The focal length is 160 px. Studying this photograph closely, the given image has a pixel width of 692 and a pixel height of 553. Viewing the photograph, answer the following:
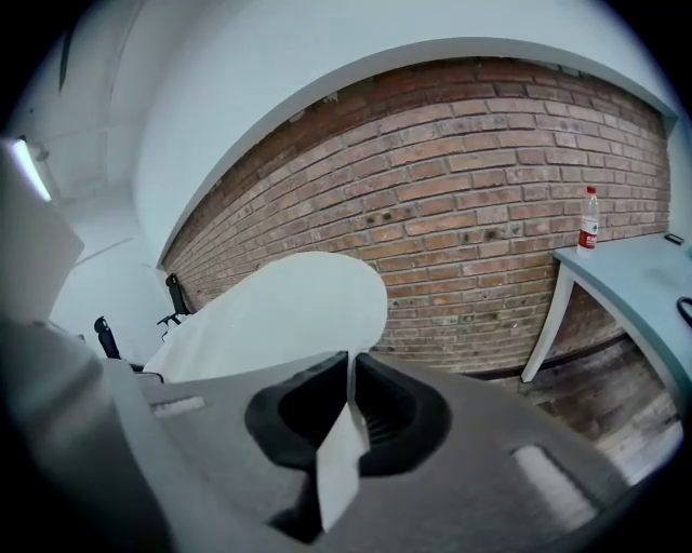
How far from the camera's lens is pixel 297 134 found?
0.499 metres

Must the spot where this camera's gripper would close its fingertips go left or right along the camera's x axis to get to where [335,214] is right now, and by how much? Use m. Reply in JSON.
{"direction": "left", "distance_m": 0.040}

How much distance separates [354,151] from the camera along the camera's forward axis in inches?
18.76

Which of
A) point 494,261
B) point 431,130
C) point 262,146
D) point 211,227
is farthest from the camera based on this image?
point 211,227

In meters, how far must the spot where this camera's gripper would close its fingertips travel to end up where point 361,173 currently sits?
0.557

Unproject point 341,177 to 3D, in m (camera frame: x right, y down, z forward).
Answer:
(-0.025, -0.335, 0.530)

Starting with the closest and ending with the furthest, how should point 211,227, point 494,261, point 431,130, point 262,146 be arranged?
point 431,130 < point 494,261 < point 262,146 < point 211,227

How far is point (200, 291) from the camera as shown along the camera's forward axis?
1441 millimetres

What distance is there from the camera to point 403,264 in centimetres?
58.9

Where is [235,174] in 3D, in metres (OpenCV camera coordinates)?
(-0.580, -0.503, 0.666)

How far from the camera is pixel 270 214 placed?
2.282 ft

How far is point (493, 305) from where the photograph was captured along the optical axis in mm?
521

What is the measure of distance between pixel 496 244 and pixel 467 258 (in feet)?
0.378

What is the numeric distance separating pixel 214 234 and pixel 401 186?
117.7cm

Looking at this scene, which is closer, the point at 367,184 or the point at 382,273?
the point at 367,184

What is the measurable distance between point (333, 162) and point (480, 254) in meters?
0.606

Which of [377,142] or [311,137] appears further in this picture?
[311,137]

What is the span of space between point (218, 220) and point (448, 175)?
120.6 cm

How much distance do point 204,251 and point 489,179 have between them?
1.740 metres

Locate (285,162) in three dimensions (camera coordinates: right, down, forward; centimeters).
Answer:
(-25.1, -44.4, 56.4)

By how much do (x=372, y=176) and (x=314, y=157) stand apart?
0.768 ft

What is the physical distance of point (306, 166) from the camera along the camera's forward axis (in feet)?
1.800

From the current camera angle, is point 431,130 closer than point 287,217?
Yes

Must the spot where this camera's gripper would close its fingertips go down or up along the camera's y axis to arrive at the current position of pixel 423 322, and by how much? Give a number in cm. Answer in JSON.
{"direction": "down", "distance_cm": 16.7}

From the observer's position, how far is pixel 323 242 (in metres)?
0.666

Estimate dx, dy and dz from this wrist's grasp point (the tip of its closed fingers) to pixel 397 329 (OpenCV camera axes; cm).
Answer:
(23.8, 21.9, 62.4)

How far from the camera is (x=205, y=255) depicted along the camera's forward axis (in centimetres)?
108.1
